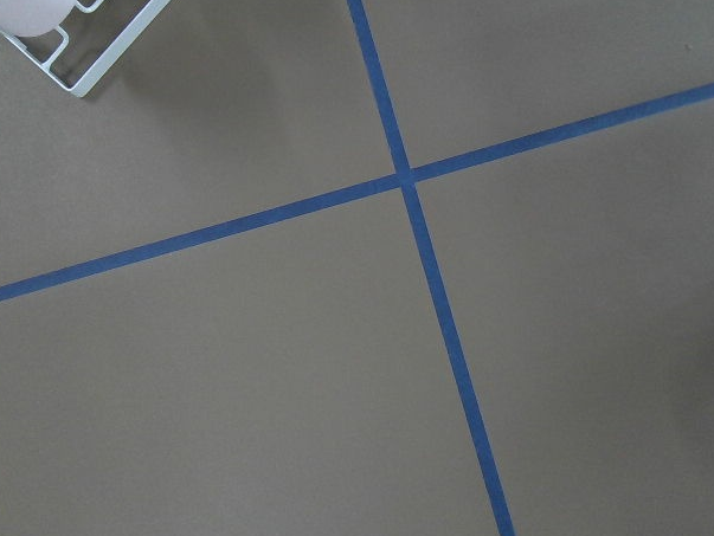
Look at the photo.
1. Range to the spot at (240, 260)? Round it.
approx. 38 cm
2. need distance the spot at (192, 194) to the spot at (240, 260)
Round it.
approx. 6 cm
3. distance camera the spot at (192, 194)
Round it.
approx. 38 cm
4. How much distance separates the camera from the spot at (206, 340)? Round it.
approx. 38 cm
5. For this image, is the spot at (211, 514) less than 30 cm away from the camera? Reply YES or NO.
NO
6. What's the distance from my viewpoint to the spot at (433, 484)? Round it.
approx. 37 cm
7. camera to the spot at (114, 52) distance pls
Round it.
approx. 38 cm
